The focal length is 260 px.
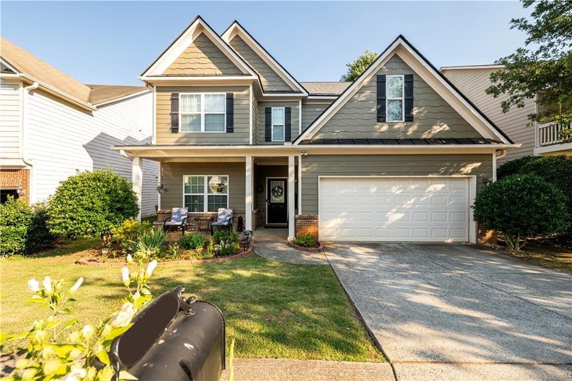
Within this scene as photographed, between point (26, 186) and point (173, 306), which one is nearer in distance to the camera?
point (173, 306)

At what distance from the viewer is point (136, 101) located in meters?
15.9

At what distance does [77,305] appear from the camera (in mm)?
4223

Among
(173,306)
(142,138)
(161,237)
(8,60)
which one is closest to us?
(173,306)

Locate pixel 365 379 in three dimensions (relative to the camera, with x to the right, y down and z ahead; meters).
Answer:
(0.80, 1.90, 2.60)

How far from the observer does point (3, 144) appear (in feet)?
30.6

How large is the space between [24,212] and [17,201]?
610 millimetres

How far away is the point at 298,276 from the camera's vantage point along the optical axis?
18.6 ft

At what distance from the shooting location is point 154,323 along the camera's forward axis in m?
1.69

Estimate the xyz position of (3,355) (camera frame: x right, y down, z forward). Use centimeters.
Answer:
(-326, 190, 298)

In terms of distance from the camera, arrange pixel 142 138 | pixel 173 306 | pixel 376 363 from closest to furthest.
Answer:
pixel 173 306 → pixel 376 363 → pixel 142 138

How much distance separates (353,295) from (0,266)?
9.07 m

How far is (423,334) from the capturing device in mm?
3445

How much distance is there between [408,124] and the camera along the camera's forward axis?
9375 millimetres

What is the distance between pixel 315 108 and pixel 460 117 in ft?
20.8

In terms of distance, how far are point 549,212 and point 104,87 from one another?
22067 mm

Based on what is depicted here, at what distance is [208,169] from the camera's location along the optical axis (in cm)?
1152

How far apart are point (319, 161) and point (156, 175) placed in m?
13.2

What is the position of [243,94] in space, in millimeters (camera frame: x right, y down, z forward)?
(-1742, -3979, 10680)

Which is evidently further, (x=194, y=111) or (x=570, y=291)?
(x=194, y=111)

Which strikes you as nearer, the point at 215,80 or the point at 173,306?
the point at 173,306

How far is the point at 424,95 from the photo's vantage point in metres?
9.31

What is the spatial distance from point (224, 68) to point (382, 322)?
1060 centimetres
